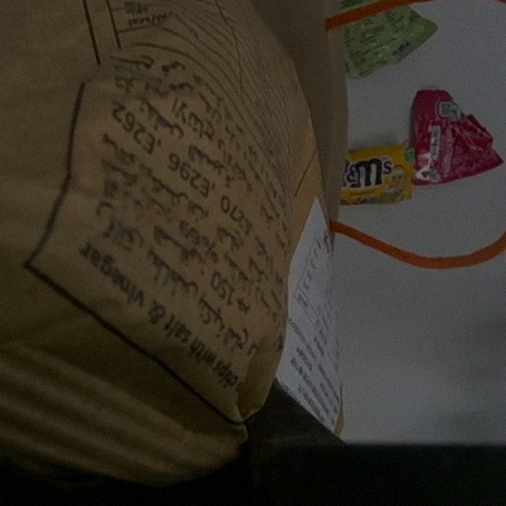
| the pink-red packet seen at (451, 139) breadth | 7.4 cm |
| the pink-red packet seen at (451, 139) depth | 54.7 cm |
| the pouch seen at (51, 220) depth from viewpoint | 5.5 cm |
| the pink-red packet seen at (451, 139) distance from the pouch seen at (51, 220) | 55.4 cm |
